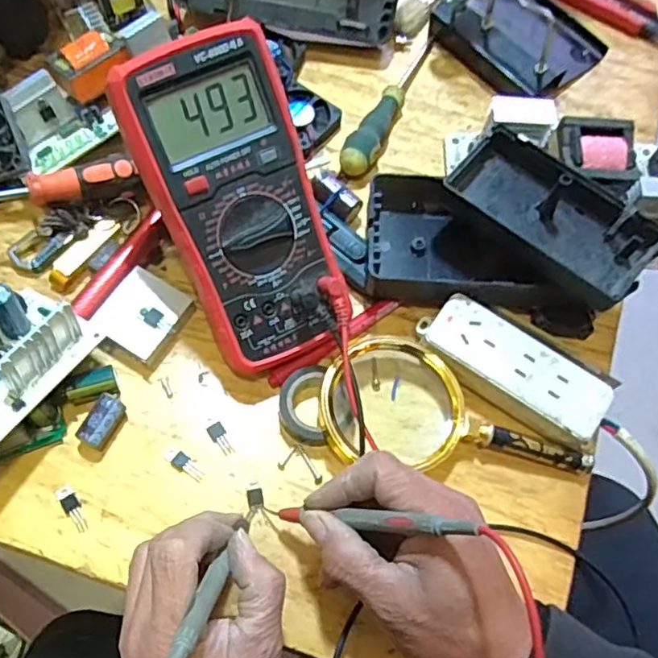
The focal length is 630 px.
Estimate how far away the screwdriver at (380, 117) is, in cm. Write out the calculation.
Opposite edges: (434, 40), (344, 177)
Physical size across the view ≈ 12.5 cm
Size in pixels = √((434 - 344)² + (177 - 40)²) = 164 px
Depth = focal length · physical size / size in pixels = 630 · 12.5 / 164 = 48.0 cm
